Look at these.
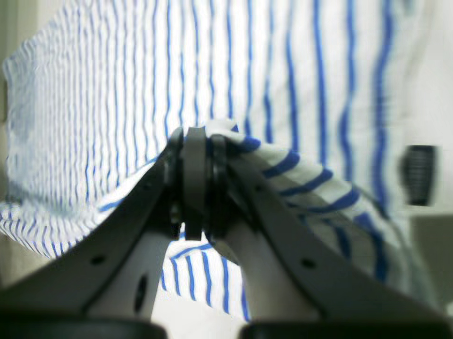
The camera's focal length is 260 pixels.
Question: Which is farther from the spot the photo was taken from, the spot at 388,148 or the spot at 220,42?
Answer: the spot at 220,42

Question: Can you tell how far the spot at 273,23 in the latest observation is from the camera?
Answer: roughly 19.5 cm

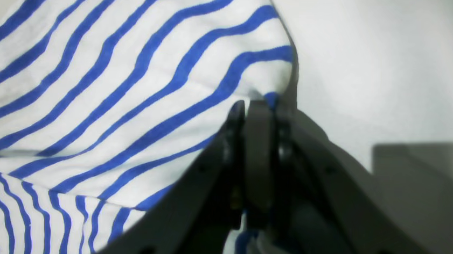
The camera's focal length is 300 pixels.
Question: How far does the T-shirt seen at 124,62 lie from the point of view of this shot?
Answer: roughly 16.7 cm

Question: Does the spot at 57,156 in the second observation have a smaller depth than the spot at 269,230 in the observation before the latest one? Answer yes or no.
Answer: no

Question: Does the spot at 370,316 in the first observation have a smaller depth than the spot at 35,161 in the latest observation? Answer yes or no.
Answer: yes

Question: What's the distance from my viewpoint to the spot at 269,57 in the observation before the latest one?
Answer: roughly 19.6 cm

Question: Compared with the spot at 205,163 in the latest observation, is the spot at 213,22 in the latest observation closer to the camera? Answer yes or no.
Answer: no

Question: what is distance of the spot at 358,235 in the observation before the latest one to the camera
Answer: roughly 15.1 cm

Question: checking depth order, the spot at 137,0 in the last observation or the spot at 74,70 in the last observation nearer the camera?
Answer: the spot at 137,0 in the last observation

